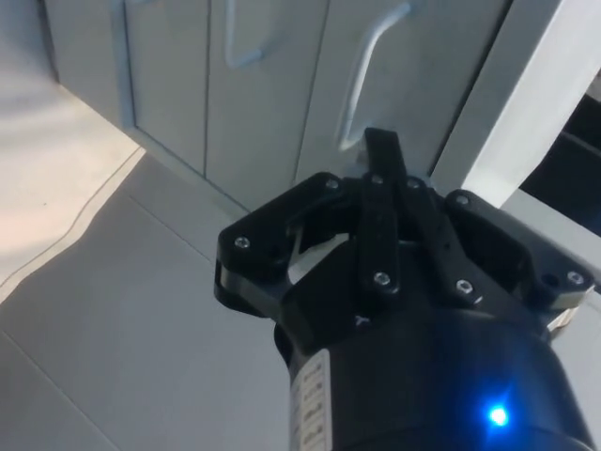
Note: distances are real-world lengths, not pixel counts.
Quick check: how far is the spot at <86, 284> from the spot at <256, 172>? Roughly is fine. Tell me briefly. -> 1.0 meters
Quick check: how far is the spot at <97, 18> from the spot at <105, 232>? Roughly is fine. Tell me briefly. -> 1.0 meters
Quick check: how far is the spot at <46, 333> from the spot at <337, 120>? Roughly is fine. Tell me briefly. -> 1.1 meters
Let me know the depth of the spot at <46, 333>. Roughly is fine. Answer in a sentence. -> It's 1.2 meters away.
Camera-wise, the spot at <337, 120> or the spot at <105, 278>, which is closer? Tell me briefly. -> Closer: the spot at <337, 120>
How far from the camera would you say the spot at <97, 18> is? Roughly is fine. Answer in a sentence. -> I'd say 0.4 meters.
